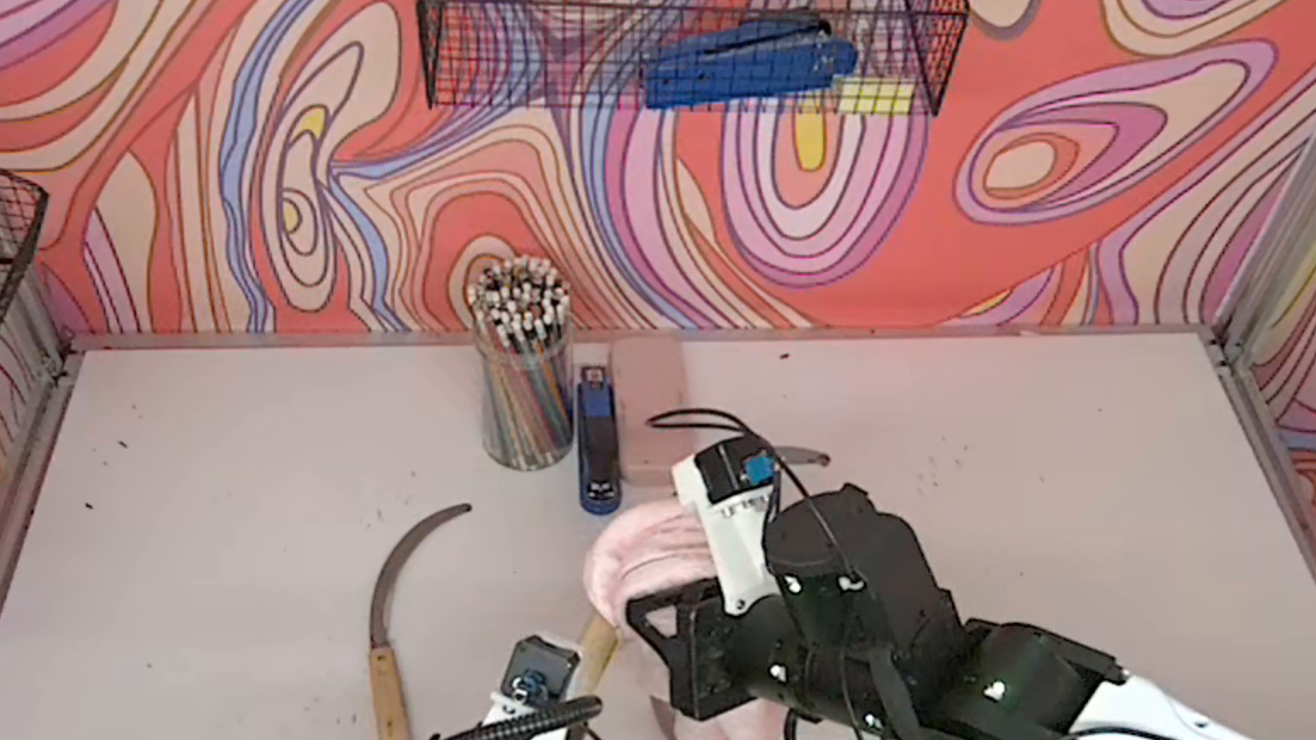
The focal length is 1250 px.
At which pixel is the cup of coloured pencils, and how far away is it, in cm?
(526, 392), 105.1 cm
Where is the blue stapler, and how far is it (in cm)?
(597, 400), 114.0 cm
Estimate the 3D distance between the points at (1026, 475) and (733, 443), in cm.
54.7
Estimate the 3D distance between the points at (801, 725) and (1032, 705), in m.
0.145
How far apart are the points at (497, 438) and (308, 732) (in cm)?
30.0
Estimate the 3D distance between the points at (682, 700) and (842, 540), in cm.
15.2
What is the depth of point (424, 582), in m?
1.055
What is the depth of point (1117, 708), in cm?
54.0
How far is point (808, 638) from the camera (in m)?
0.598
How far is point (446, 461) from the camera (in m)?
1.123
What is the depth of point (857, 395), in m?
1.184
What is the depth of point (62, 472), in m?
1.142
